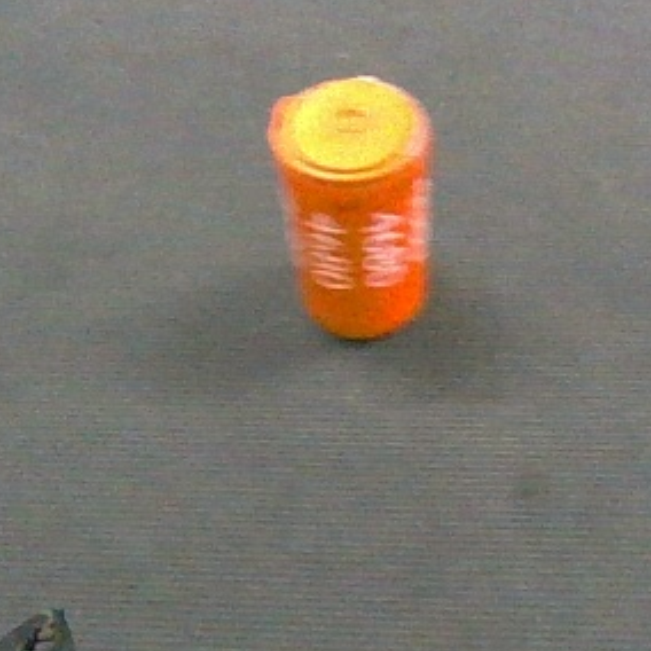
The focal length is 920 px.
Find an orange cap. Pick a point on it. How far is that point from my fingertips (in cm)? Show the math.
Where the fingertips would meet: at (437, 618), depth ≈ 10.1 cm
Orange cap: at (351, 207), depth ≈ 25.5 cm
Forward = object depth - fingertip depth = 25.5 - 10.1 = 15.4 cm
Right of the fingertips ≈ -1.0 cm
Down from the fingertips ≈ -7.9 cm
Straight-line distance = √(forward² + right² + down²) = √(15.4² + (-1.0)² + (-7.9)²) = 17.3 cm
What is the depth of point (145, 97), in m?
0.376
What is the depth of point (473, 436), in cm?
29.3
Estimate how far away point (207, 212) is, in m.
0.344
